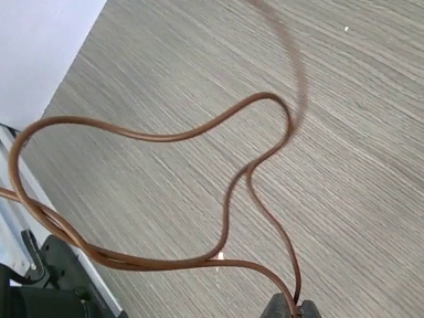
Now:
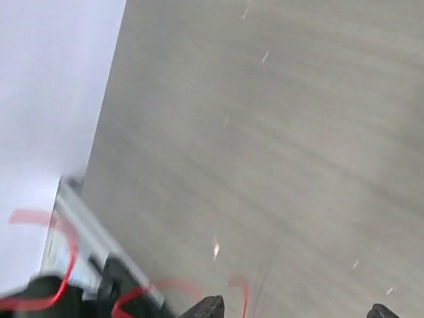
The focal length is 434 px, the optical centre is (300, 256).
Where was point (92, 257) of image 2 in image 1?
[25, 231]
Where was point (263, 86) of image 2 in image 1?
[332, 65]
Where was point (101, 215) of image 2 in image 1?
[47, 182]
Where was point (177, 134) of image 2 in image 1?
[187, 100]
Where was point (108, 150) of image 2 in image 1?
[78, 102]
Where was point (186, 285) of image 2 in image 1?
[159, 296]
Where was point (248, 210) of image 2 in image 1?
[279, 217]
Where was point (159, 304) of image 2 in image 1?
[116, 311]
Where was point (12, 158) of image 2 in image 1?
out of view
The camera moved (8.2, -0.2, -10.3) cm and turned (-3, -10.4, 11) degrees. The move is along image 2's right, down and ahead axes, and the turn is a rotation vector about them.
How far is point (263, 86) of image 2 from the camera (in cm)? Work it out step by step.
Same point in image 1: (332, 65)
Lens distortion: small
With the camera's turn undone = (332, 65) rotated by (3, 10.4, -11) degrees = (373, 22)
Parallax in x = 373 - 263 = 110 px
Pixels from centre = 373 - 300 = 73 px
Depth = (focal length * move right - pixels from centre * move ahead) / parallax = (434 * 8.2 - 73 * (-10.3)) / 110 = (3558.8 - (-751.9)) / 110 = 4310.7 / 110 = 39.2 cm
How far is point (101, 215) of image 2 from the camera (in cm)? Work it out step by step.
Same point in image 1: (47, 182)
Lens distortion: small
With the camera's turn undone = (47, 182) rotated by (3, 10.4, -11) degrees = (131, 205)
Parallax in x = 131 - 101 = 30 px
Pixels from centre = 131 - 300 = -169 px
Depth = (focal length * move right - pixels from centre * move ahead) / parallax = (434 * 8.2 - (-169) * (-10.3)) / 30 = (3558.8 - 1740.7) / 30 = 1818.1 / 30 = 60.6 cm
